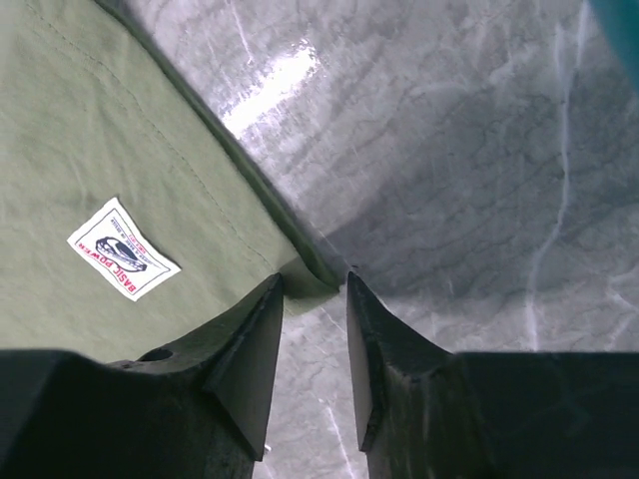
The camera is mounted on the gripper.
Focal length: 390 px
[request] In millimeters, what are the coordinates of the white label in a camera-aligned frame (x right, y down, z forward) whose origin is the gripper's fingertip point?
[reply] (-91, -16, 25)
